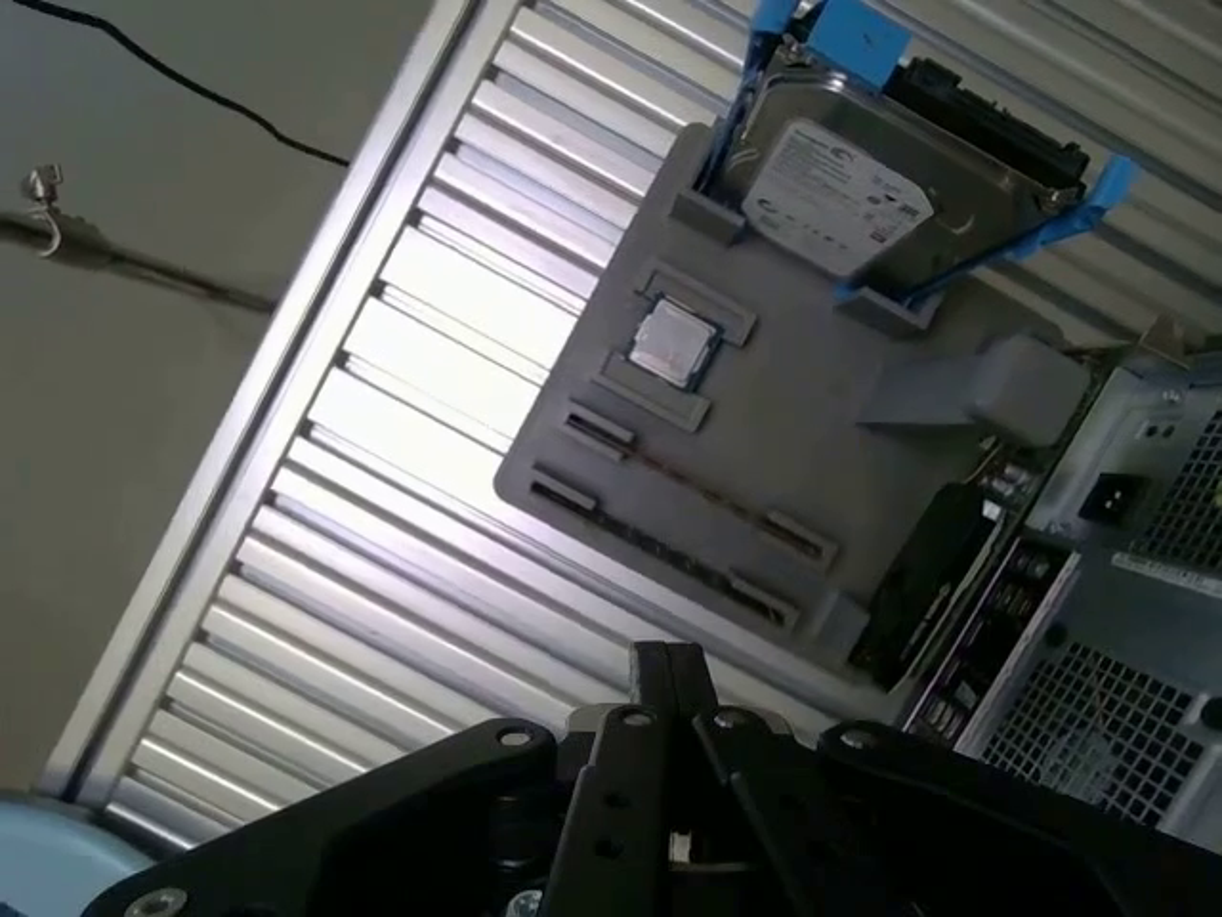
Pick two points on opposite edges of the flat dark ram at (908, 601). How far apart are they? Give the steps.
True size ≈ 9.2 cm
Endpoints: (865, 673), (978, 487)
Size in the image = √((978 - 865)² + (673 - 487)²) = 218 px
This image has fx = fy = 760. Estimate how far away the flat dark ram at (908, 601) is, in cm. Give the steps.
Depth = focal length · true size / size in the image = 760 · 9.2 / 218 = 32.1 cm
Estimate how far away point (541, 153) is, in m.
0.366
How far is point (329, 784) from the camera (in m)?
0.385
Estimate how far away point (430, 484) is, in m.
0.376
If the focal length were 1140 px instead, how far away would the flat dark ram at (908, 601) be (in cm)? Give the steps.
Depth = focal length · true size / size in the image = 1140 · 9.2 / 218 = 48.1 cm
